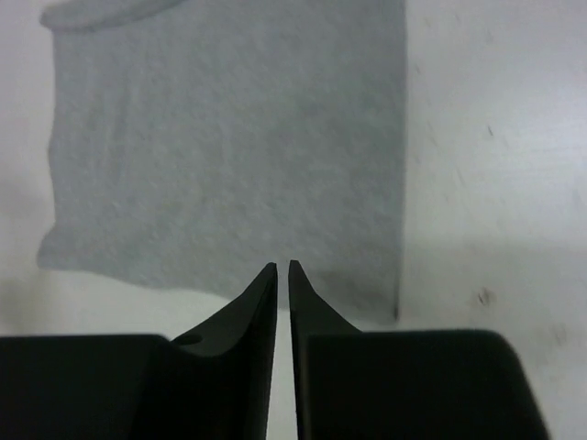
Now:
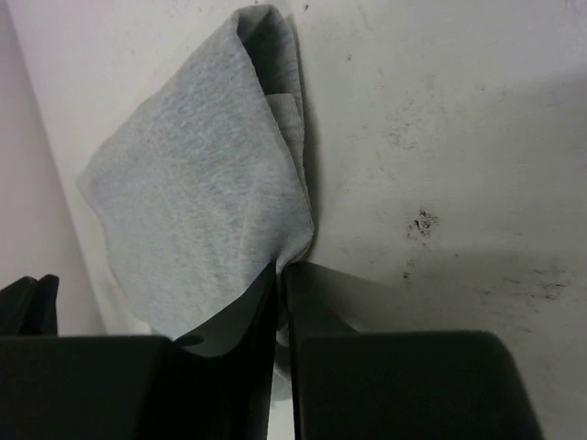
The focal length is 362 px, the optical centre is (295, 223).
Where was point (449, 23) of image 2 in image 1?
[516, 199]
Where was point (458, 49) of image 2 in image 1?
[519, 213]
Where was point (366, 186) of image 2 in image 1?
[445, 273]
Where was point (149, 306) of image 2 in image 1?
hidden
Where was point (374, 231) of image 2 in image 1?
[447, 301]
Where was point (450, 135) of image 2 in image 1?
[510, 252]
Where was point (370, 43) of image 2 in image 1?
[464, 194]
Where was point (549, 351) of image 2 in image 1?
[558, 372]
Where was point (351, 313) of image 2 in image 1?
hidden
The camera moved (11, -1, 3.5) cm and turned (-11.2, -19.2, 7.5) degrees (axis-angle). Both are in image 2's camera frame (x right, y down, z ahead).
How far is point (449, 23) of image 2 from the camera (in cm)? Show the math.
In image 1: (516, 199)
Lens distortion: small
Without the rotation = (516, 199) rotated by (11.2, 19.2, -7.5) degrees = (742, 52)
Parallax in x = 742 - 449 = 293 px
Pixels from centre = 742 - 295 = 447 px
Depth = (focal length · move right - pixels from centre · move ahead) / parallax = (362 · 11 - 447 · 3.5) / 293 = (3982 - 1564.5) / 293 = 2417.5 / 293 = 8.3 cm
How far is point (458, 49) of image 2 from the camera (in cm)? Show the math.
In image 1: (519, 213)
Lens distortion: small
Without the rotation = (519, 213) rotated by (11.2, 19.2, -7.5) degrees = (747, 72)
Parallax in x = 747 - 458 = 289 px
Pixels from centre = 747 - 295 = 452 px
Depth = (focal length · move right - pixels from centre · move ahead) / parallax = (362 · 11 - 452 · 3.5) / 289 = (3982 - 1582) / 289 = 2400 / 289 = 8.3 cm
